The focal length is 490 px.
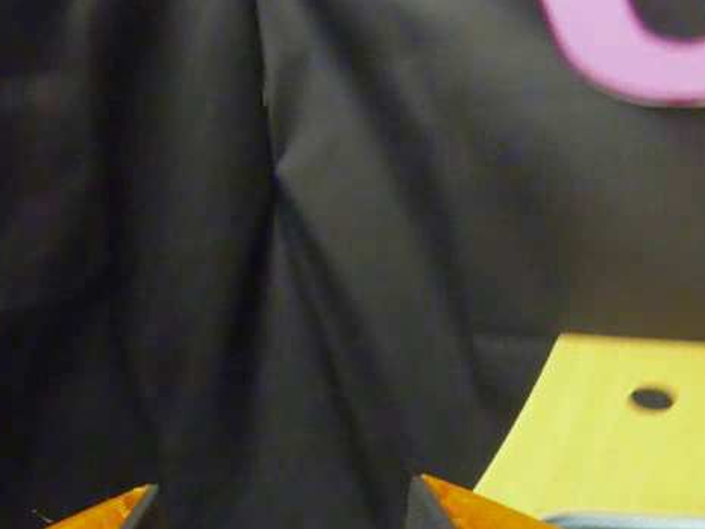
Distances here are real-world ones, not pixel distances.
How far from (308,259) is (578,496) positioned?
0.480 m

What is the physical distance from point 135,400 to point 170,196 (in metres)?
0.289

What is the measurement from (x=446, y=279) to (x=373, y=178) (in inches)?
7.06

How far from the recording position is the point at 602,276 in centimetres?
52.6

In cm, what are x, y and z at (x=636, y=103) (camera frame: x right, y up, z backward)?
(30.6, 19.2, -42.5)

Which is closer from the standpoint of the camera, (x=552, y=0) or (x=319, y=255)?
(x=552, y=0)

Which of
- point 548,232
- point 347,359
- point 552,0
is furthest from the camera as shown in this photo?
point 347,359

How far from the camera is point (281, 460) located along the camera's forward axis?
25.31 inches

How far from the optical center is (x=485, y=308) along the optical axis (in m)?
0.634

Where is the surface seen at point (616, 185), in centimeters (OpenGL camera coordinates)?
(29.5, 10.0, -47.7)

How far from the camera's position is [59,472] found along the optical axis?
45.4 centimetres

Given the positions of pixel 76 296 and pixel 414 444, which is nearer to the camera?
pixel 76 296

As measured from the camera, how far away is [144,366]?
0.535 meters

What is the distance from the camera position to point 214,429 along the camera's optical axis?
588mm

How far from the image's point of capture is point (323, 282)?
0.668m

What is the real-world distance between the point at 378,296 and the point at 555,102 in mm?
362

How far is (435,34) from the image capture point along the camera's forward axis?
1.666 feet

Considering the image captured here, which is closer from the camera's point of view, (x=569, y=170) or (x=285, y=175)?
(x=569, y=170)

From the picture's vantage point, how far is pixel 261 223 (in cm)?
62.9

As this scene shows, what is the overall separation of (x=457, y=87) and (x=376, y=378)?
0.462 meters

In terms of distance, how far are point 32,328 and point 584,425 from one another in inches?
22.19

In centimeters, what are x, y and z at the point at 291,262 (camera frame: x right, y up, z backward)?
(-8.3, 0.3, -66.1)

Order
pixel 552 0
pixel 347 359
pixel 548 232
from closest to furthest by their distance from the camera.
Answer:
pixel 552 0, pixel 548 232, pixel 347 359
